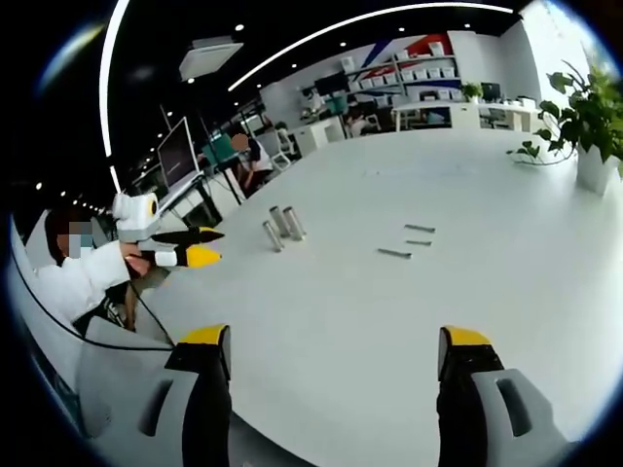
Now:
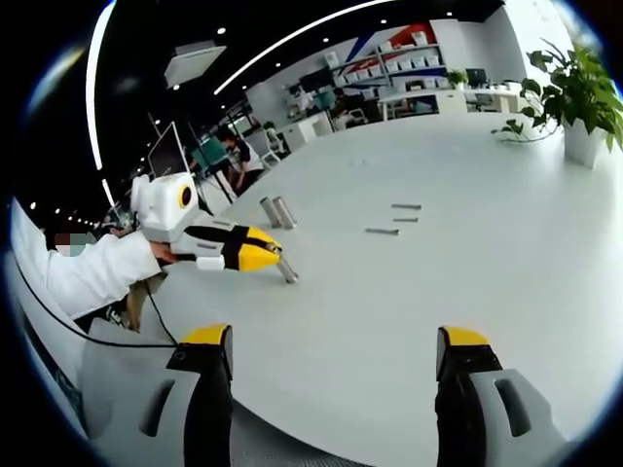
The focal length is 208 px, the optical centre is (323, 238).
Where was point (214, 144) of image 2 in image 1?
[225, 141]
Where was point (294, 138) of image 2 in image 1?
[305, 141]
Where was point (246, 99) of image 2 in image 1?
[260, 98]
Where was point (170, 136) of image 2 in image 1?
[181, 131]
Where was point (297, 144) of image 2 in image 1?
[308, 148]
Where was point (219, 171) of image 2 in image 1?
[228, 169]
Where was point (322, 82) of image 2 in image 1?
[337, 86]
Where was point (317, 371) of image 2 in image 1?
[319, 390]
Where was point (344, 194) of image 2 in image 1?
[355, 207]
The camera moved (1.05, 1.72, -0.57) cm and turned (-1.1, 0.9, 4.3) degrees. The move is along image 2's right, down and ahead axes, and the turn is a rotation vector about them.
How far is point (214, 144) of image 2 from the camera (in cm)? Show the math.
Same point in image 1: (225, 141)
Lens distortion: too large to triangulate
Depth ≈ 160.4 cm
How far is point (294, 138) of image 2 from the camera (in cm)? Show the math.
Same point in image 1: (305, 141)
Lens distortion: too large to triangulate
Depth ≈ 324.6 cm
